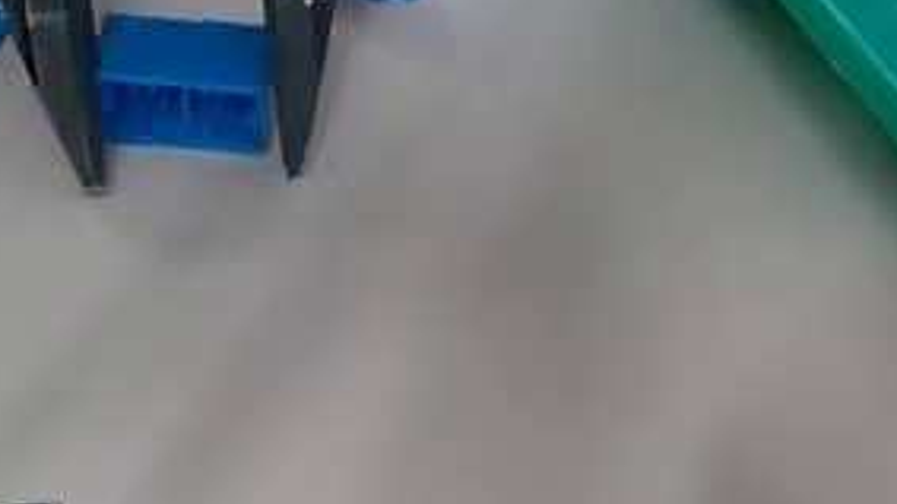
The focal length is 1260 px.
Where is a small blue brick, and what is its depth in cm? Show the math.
Position in the image: (185, 84)
Opposite edges: (96, 78), (267, 91)
Size in pixels = √((267 - 96)² + (91 - 78)²) = 171 px
Physical size ≈ 3.0 cm
Depth = focal length · physical size / size in pixels = 1260 · 3.0 / 171 = 22.1 cm
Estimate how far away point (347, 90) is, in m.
0.248
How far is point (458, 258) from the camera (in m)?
0.224
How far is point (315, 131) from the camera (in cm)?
24.0
